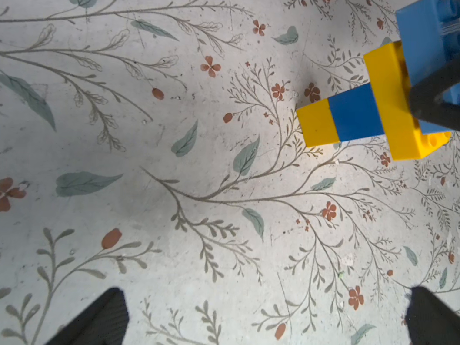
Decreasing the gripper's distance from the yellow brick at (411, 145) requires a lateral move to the right.
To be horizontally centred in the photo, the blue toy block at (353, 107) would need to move left.
